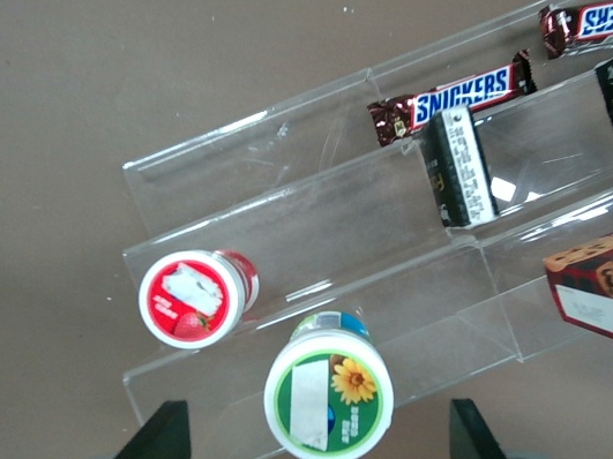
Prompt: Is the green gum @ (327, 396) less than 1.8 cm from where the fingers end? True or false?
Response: False.

